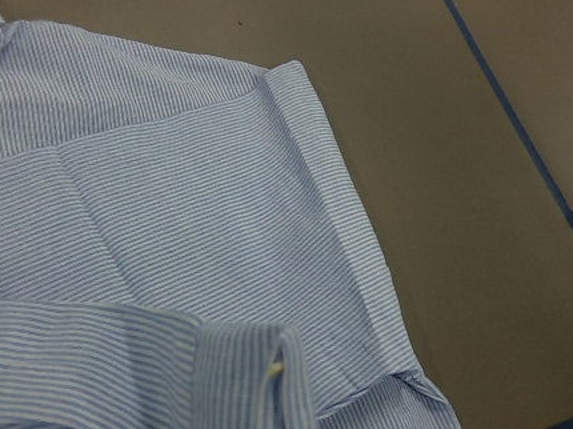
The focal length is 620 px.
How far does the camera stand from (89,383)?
25.9cm

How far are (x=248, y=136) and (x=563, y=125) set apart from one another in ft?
0.96

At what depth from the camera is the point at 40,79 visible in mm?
357

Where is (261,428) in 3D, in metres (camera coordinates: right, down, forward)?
(-0.008, 0.066, 0.189)

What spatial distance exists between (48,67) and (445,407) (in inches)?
11.64

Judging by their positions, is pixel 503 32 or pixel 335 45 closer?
pixel 335 45

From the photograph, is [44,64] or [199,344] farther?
[44,64]

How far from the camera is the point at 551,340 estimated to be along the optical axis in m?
0.40

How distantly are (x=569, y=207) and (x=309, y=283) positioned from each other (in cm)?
24.6

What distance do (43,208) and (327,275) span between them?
5.96 inches

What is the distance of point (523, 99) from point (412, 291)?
0.24 metres

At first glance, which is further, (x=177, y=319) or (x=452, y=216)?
(x=452, y=216)

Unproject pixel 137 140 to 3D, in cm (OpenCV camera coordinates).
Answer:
(-8.5, -4.2, 35.7)

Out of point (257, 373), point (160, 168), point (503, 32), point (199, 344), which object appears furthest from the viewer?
point (503, 32)

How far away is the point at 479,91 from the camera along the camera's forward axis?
508 mm

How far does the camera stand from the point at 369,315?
12.51 inches

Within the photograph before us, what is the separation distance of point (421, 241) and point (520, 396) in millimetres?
110

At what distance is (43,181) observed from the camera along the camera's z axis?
319 millimetres

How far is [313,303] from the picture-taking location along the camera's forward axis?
1.088ft

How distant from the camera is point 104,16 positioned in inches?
15.67

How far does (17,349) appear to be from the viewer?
26.6 centimetres

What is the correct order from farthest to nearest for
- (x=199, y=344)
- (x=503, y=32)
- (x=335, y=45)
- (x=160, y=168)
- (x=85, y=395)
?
(x=503, y=32) > (x=335, y=45) > (x=160, y=168) > (x=85, y=395) > (x=199, y=344)

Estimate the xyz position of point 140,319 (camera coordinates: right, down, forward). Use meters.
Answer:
(-0.064, 0.046, 0.271)
